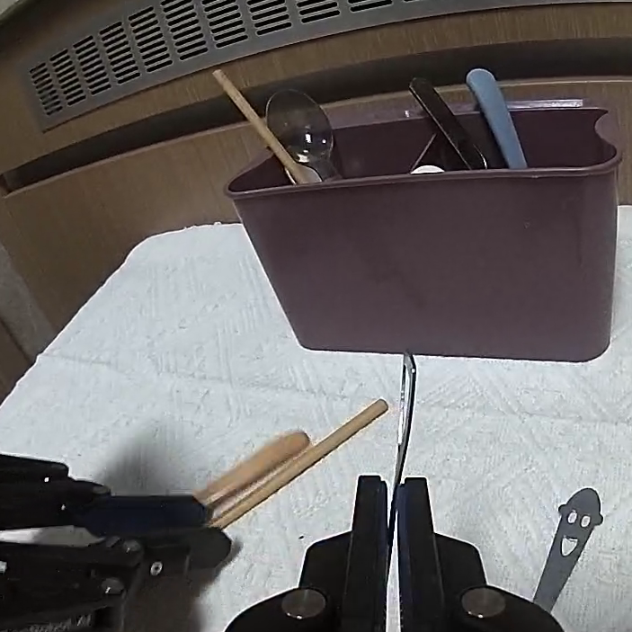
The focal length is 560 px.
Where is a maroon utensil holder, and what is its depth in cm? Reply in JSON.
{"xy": [386, 258], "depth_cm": 25.5}
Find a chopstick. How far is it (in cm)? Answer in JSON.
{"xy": [376, 408], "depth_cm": 26.9}
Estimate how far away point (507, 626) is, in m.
0.075
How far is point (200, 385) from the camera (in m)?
0.318
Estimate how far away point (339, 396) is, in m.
0.285
